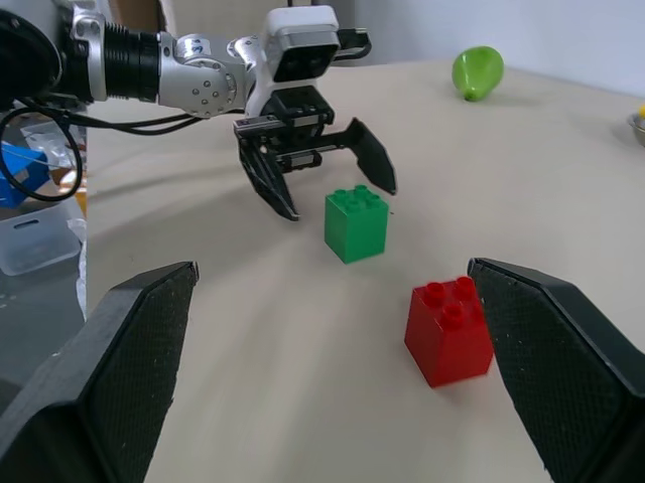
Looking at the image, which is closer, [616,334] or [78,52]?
[616,334]

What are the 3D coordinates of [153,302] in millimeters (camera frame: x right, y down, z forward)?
(-31, 12, 76)

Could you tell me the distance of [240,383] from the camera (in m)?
0.19

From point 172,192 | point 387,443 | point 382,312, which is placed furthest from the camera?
point 172,192

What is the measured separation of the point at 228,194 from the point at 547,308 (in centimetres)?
32.1

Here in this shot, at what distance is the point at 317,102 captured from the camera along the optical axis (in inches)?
11.92

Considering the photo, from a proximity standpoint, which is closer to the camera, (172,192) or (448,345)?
(448,345)

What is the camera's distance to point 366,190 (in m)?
0.26

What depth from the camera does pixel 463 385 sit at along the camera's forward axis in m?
0.19

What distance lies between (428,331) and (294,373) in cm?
6.9

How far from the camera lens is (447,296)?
0.19m

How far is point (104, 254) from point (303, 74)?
0.20 meters

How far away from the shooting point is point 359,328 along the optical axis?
0.738 feet

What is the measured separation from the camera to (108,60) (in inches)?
11.41

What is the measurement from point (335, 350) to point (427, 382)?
4.9 centimetres

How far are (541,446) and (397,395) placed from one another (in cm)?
12.2

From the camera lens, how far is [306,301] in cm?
24.5

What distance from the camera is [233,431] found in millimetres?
174

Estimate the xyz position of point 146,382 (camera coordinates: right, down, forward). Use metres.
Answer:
(-0.030, 0.025, 0.070)

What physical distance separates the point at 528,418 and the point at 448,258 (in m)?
0.21

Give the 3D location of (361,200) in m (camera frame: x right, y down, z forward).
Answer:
(0.029, -0.027, 0.262)

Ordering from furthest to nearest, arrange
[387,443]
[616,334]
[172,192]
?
1. [172,192]
2. [387,443]
3. [616,334]

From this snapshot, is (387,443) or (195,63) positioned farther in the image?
(195,63)
